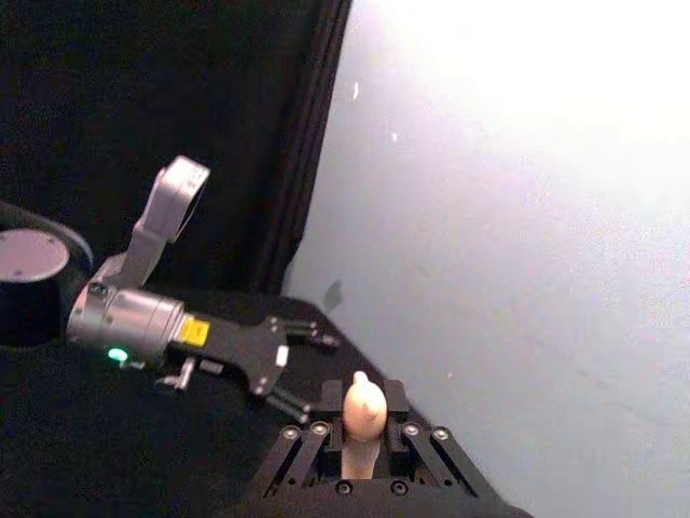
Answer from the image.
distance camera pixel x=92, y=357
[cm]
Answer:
approximately 50.6 cm
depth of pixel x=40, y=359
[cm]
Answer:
approximately 47.2 cm
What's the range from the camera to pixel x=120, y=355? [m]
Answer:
approximately 0.338 m
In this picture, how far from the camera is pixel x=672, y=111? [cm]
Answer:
approximately 38.4 cm
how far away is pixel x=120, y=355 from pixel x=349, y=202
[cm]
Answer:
approximately 57.5 cm
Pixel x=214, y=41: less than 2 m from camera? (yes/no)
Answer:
yes
